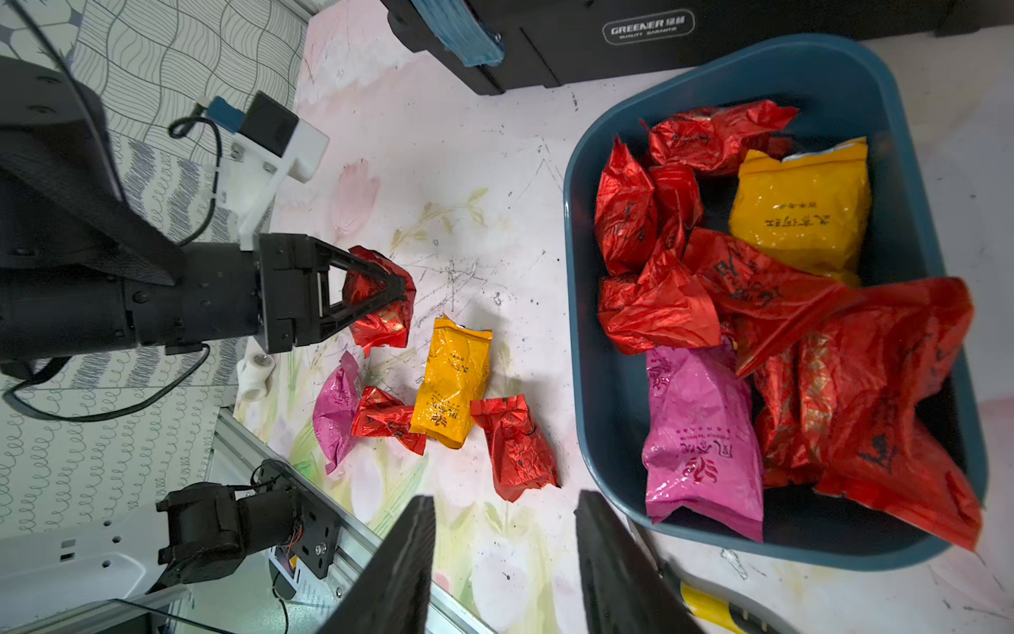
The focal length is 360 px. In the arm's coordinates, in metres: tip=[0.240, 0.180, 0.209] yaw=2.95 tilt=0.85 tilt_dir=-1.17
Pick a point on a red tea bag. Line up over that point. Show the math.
Red tea bag: pixel (523, 458)
Where the gripper would land: (648, 438)
Gap right in the picture ≈ -0.092 m
Gap up in the picture ≈ -0.019 m
Picture right, in the arm's axes = (cos(yaw), sin(yaw)) = (cos(2.95), sin(2.95)) = (-0.982, 0.190)
Picture up, in the arm's axes = (-sin(yaw), cos(yaw)) = (-0.190, -0.982)
Move = gap right * picture right + gap up * picture up = -0.092 * (-0.982, 0.190) + (-0.019) * (-0.190, -0.982) = (0.094, 0.001) m
Target = tip + move = (0.240, 0.180) + (0.094, 0.001) = (0.334, 0.181) m
Distance to move = sqrt(0.094^2 + 0.001^2) = 0.094 m
Lined up before moving (within 0.02 m)? 0.094 >= 0.02, so no
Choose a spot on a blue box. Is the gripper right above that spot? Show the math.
Blue box: pixel (818, 73)
Where the gripper would land: (648, 438)
Gap right in the picture ≈ 0.110 m
Gap up in the picture ≈ 0.183 m
Picture right, in the arm's axes = (cos(yaw), sin(yaw)) = (cos(2.95), sin(2.95)) = (-0.982, 0.190)
Picture up, in the arm's axes = (-sin(yaw), cos(yaw)) = (-0.190, -0.982)
Move = gap right * picture right + gap up * picture up = 0.110 * (-0.982, 0.190) + 0.183 * (-0.190, -0.982) = (-0.143, -0.159) m
Target = tip + move = (0.240, 0.180) + (-0.143, -0.159) = (0.097, 0.021) m
Distance to move = sqrt((-0.143)^2 + (-0.159)^2) = 0.214 m
Lined up (within 0.02 m)? 0.214 >= 0.02, so no
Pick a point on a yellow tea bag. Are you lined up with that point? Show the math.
Yellow tea bag: pixel (456, 375)
Where the gripper would land: (648, 438)
Gap right in the picture ≈ -0.157 m
Gap up in the picture ≈ 0.043 m
Picture right, in the arm's axes = (cos(yaw), sin(yaw)) = (cos(2.95), sin(2.95)) = (-0.982, 0.190)
Picture up, in the arm's axes = (-sin(yaw), cos(yaw)) = (-0.190, -0.982)
Move = gap right * picture right + gap up * picture up = -0.157 * (-0.982, 0.190) + 0.043 * (-0.190, -0.982) = (0.146, -0.072) m
Target = tip + move = (0.240, 0.180) + (0.146, -0.072) = (0.386, 0.108) m
Distance to move = sqrt(0.146^2 + (-0.072)^2) = 0.163 m
Lined up (within 0.02 m)? 0.163 >= 0.02, so no
